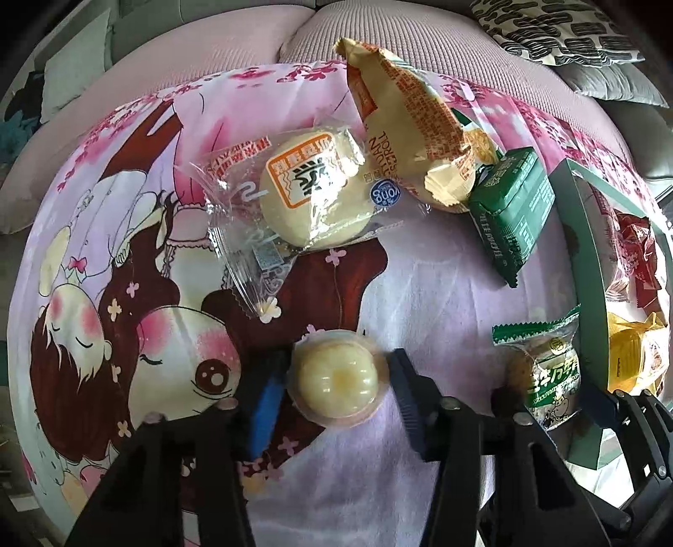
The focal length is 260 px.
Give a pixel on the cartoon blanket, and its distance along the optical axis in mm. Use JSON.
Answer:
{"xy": [125, 294], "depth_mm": 122}

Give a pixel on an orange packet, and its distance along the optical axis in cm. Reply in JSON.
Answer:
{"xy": [403, 126], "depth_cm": 8.9}

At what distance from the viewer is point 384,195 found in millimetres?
110

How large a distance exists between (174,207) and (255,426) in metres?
0.14

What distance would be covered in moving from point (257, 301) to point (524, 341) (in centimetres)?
13.3

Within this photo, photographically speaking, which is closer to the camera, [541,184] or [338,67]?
[541,184]

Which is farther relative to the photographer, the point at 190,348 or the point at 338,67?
the point at 338,67

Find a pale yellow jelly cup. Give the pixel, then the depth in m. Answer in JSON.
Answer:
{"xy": [336, 378], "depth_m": 0.091}

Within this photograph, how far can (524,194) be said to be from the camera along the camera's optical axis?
0.10 m

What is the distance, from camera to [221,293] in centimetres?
12.4

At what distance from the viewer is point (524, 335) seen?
0.10 m

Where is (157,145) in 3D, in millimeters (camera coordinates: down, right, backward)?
(-117, -145, -149)

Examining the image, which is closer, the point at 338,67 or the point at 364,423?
the point at 364,423

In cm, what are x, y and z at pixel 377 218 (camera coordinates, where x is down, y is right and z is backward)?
(-3.3, 1.9, -11.4)

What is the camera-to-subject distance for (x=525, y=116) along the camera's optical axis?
6.79 inches

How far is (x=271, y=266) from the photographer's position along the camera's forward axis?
107mm

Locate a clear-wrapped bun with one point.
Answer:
[311,189]

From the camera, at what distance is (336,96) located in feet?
0.55

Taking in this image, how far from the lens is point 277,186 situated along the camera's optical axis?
94 mm

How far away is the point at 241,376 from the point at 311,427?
1.62 inches

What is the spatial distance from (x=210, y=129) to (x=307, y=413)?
200mm
